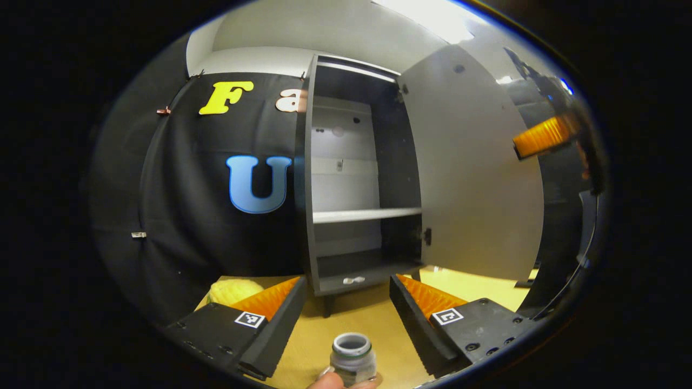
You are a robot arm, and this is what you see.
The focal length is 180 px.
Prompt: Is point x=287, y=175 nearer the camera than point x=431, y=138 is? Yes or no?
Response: no

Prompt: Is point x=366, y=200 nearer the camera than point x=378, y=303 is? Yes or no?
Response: no

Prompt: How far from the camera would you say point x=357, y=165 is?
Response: 28.9in

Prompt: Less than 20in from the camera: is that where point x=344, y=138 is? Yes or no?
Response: no

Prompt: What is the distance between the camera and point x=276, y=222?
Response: 29.7in

